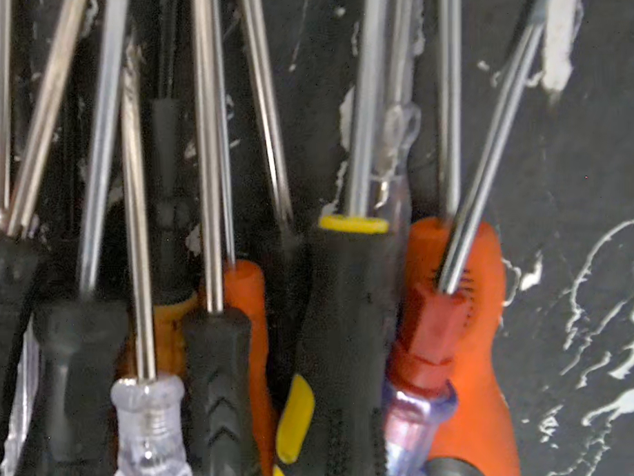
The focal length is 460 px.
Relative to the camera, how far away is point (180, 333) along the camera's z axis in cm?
10.2

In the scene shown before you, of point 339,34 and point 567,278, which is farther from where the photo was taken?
point 567,278

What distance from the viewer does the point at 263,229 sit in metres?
0.120

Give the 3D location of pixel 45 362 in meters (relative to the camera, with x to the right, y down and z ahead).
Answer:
(-0.055, 0.024, 0.083)

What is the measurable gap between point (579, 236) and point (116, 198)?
0.129m

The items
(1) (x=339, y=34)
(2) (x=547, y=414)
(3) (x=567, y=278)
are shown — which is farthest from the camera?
(2) (x=547, y=414)

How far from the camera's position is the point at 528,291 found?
15.9 centimetres

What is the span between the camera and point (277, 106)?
0.114m

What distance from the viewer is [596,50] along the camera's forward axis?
0.449ft

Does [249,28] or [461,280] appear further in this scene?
[461,280]

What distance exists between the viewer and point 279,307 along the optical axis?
0.118 metres

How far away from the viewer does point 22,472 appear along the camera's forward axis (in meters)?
0.084

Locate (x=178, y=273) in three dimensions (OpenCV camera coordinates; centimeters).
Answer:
(-3.2, 0.8, 10.4)

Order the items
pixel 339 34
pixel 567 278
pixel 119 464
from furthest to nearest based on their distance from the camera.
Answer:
1. pixel 567 278
2. pixel 339 34
3. pixel 119 464

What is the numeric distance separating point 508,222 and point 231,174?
0.079 m

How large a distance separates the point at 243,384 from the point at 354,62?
74 mm

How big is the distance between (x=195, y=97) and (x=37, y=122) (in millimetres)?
34

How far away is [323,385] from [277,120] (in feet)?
0.184

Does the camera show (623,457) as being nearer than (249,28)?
No

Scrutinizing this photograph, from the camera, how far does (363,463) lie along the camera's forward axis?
107mm

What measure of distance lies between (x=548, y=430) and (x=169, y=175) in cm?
15.5

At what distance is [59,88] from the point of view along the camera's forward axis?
0.081 metres

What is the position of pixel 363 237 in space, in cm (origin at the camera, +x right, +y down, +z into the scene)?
(0.8, 0.0, 10.4)
